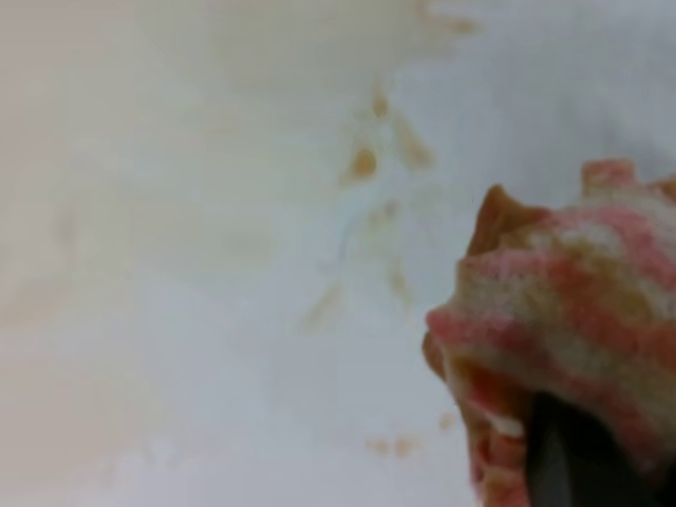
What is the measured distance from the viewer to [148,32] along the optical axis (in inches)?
7.62
